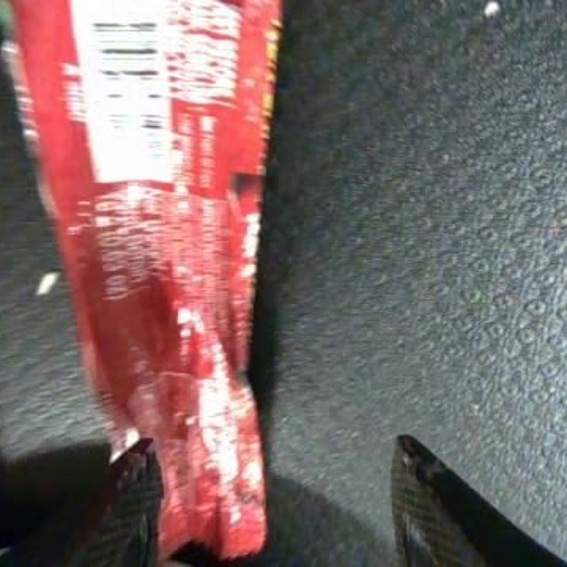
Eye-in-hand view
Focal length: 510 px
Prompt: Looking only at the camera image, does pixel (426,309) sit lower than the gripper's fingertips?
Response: No

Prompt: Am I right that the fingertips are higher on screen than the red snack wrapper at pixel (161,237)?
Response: No

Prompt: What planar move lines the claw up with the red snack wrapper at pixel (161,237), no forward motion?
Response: Left: 22 mm and up: 37 mm

